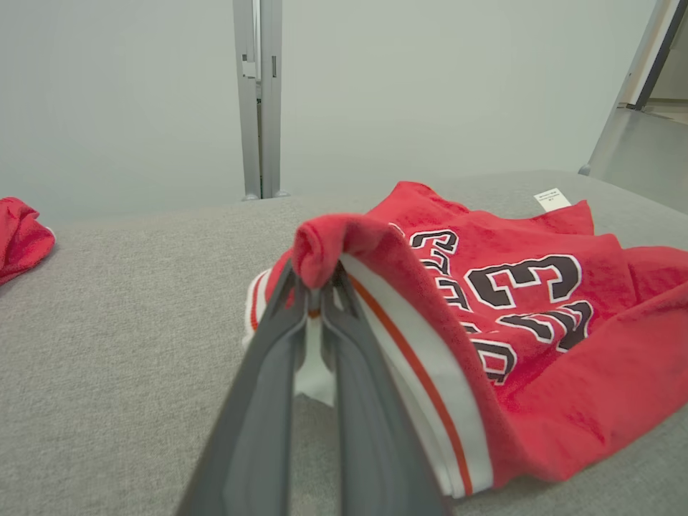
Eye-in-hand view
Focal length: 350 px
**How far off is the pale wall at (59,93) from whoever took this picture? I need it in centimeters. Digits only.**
48.1

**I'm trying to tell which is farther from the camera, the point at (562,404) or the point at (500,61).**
point at (500,61)

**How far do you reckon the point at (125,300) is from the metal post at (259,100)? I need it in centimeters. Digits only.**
51.4

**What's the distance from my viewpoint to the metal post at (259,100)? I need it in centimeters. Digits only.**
63.3

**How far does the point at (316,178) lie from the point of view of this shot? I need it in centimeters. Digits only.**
76.0

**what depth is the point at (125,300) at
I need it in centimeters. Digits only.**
23.8

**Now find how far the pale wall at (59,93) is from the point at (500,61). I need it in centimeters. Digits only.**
86.5

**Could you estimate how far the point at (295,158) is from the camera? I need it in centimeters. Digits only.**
71.3

